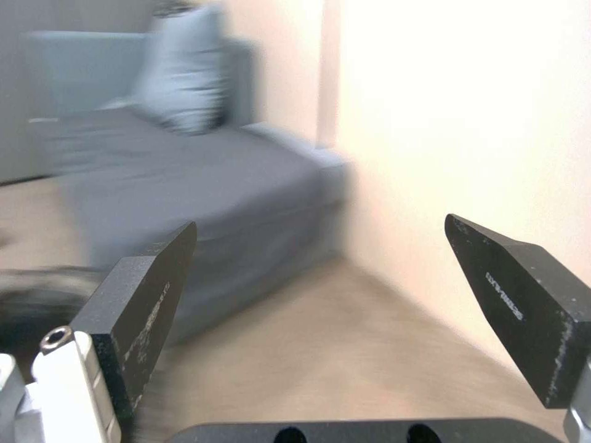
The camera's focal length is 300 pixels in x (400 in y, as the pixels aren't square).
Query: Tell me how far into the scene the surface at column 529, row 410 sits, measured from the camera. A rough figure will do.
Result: roughly 0.68m
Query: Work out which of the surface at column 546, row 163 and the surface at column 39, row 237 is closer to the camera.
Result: the surface at column 546, row 163
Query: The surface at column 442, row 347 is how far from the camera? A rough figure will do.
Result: roughly 0.81m
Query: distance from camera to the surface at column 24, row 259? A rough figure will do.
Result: roughly 1.05m
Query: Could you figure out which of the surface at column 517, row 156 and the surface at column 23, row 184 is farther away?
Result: the surface at column 23, row 184
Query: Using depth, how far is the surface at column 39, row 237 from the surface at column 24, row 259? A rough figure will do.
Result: roughly 0.13m
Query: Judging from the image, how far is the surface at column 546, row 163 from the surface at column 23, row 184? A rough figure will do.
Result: roughly 2.12m
